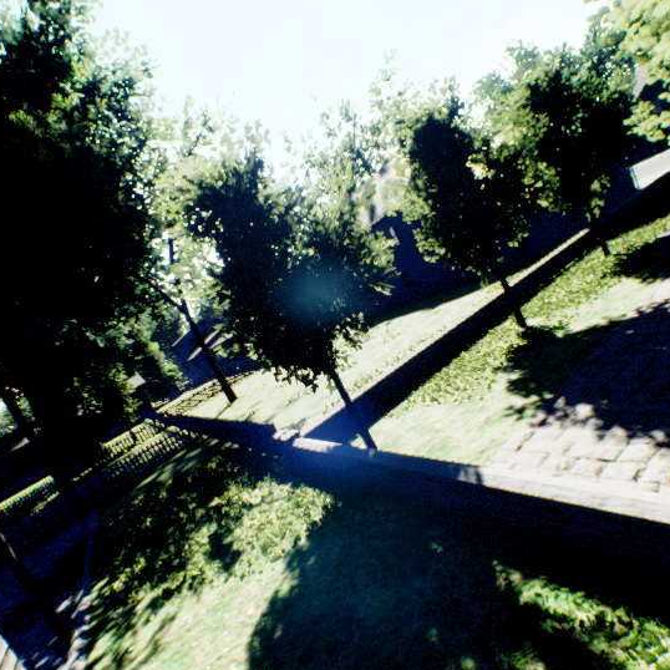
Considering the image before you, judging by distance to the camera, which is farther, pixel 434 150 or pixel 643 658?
pixel 434 150

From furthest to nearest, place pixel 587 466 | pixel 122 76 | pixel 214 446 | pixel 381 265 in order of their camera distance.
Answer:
pixel 122 76
pixel 214 446
pixel 381 265
pixel 587 466

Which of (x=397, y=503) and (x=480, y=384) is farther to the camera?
(x=480, y=384)

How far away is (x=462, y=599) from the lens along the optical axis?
4.55 meters

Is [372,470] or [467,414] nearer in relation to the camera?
[372,470]

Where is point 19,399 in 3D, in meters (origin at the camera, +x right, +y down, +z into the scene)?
(-49.55, 10.14, 60.44)

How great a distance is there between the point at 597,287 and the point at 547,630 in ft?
40.6

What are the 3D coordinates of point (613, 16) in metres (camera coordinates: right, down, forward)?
(1.30, -1.48, 2.00)

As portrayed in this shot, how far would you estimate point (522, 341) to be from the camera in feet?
38.2

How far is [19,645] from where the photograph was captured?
28.0 feet

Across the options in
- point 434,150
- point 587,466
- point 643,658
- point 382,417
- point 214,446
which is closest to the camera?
point 643,658

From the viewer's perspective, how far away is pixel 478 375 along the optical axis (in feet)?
35.8

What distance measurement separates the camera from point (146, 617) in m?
7.25

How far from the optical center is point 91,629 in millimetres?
7740

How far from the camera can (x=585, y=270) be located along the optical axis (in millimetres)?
15735

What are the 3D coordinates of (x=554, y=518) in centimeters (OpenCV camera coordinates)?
(249, 209, 449)

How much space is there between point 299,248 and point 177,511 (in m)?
9.38

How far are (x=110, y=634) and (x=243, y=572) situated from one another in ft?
9.81

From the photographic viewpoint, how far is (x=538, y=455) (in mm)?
6459

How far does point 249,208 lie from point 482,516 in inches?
285

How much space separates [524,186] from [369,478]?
986 cm

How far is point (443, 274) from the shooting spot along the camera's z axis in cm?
3000

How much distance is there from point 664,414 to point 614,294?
281 inches
